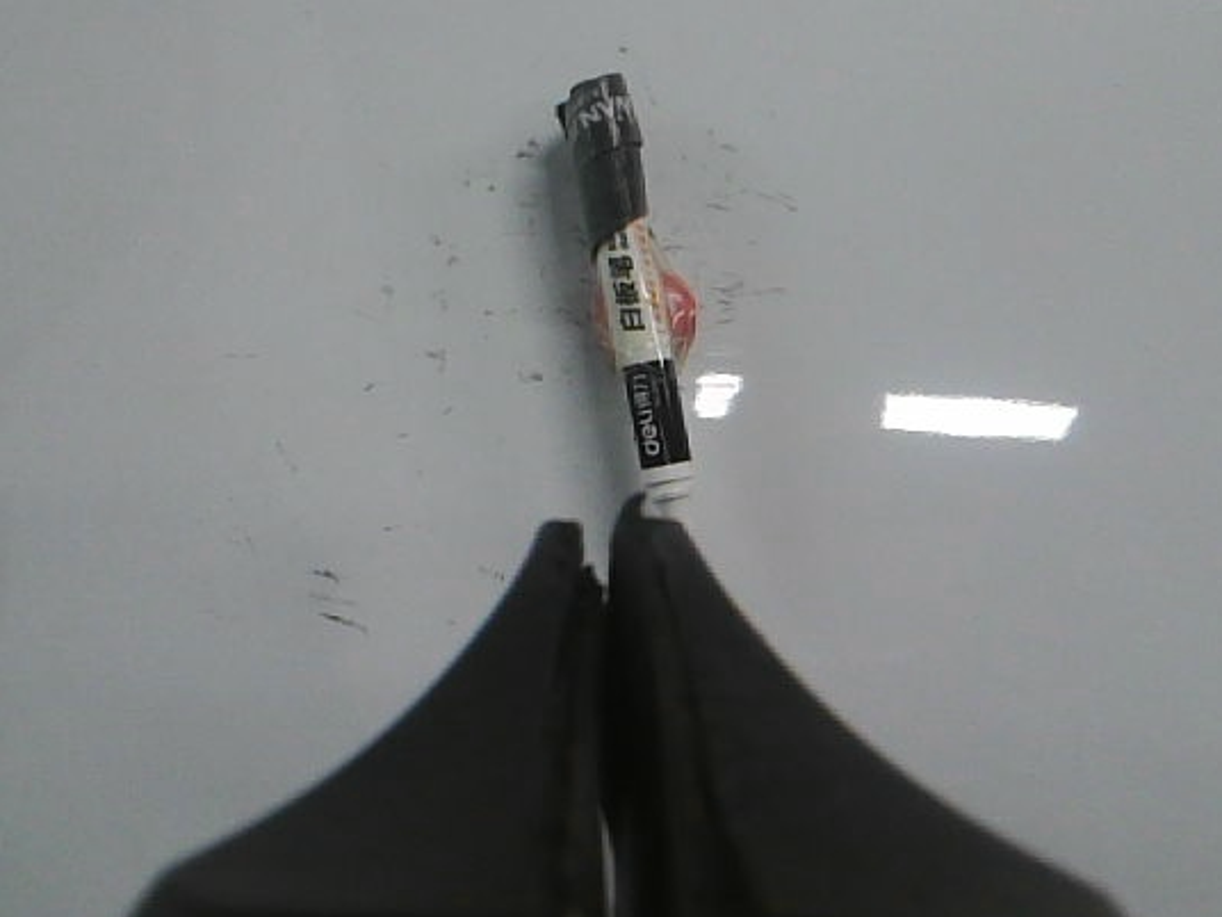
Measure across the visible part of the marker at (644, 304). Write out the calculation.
True span ≈ 11.2 cm
Edge pixels: (586, 80), (691, 480)
Apparent span = sqrt((691 - 586)^2 + (480 - 80)^2) = 414 px
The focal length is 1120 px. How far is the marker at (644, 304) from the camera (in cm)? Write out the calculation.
Distance from the camera = focal length * true span / apparent span = 1120 * 11.2 / 414 = 30.3 cm
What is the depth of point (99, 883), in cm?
31.0
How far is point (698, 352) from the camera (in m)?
0.325
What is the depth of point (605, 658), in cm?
10.8
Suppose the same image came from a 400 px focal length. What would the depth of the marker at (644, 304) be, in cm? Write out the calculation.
Distance from the camera = focal length * true span / apparent span = 400 * 11.2 / 414 = 10.8 cm
